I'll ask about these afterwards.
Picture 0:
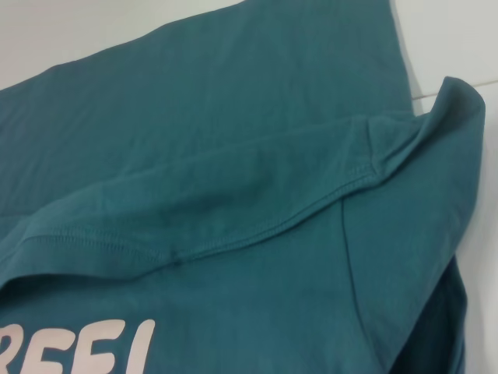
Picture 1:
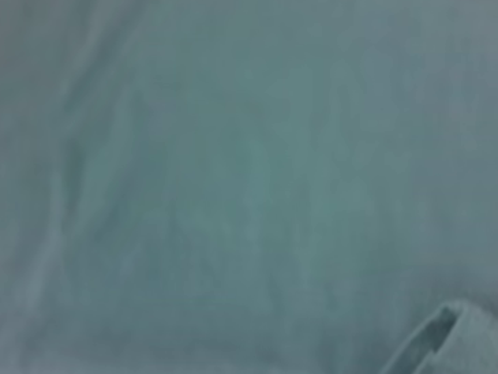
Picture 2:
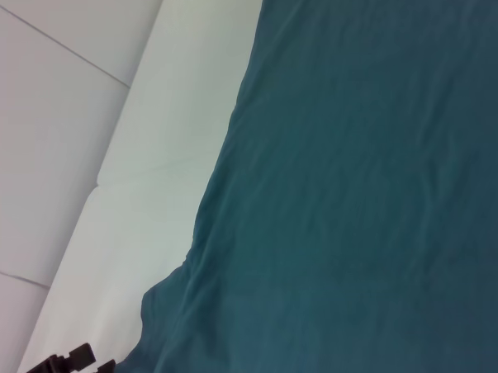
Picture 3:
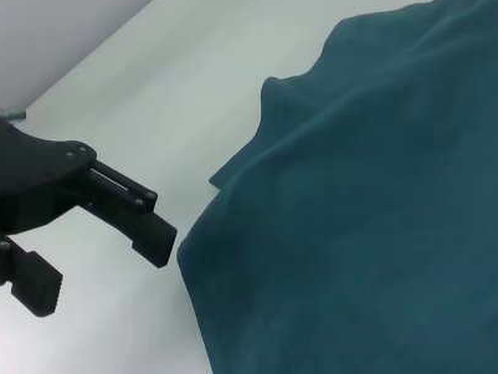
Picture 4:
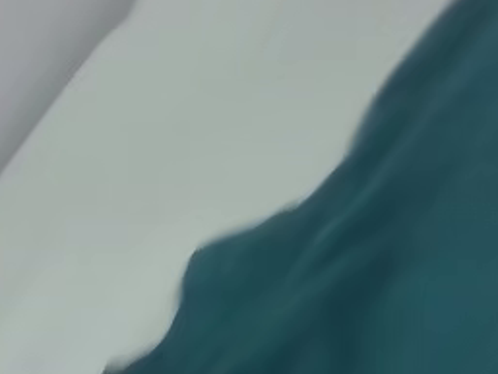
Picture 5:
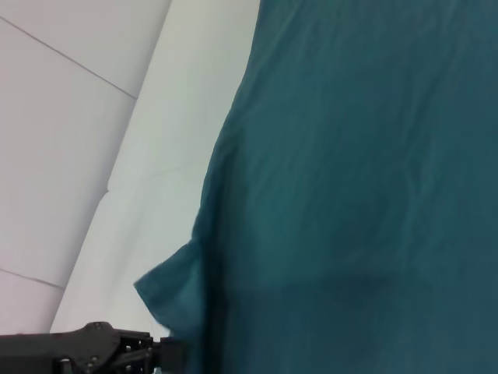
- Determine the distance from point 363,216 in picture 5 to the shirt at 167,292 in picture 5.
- 23.1 centimeters
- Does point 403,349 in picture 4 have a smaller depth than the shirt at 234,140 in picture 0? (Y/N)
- N
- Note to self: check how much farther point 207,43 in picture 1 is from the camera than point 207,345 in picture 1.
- 5.5 centimeters
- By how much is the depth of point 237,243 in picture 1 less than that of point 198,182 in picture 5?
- 32.3 centimeters
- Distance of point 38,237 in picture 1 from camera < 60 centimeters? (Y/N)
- Y
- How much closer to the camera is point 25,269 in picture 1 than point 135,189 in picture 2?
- 43.5 centimeters
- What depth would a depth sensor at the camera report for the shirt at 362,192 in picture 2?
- 38.7 centimeters
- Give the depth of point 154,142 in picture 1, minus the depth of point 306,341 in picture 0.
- 5.1 centimeters
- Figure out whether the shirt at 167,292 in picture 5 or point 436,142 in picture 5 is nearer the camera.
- point 436,142 in picture 5
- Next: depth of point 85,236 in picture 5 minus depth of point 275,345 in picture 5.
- 44.2 centimeters
